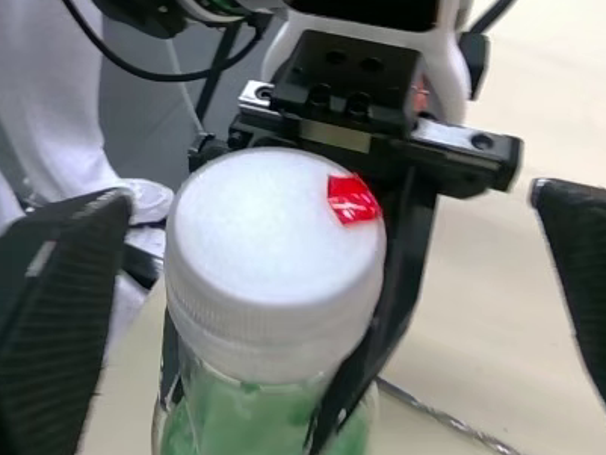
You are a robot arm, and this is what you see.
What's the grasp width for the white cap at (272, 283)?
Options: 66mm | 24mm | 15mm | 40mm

40mm

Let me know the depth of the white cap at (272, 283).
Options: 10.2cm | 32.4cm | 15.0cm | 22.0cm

10.2cm

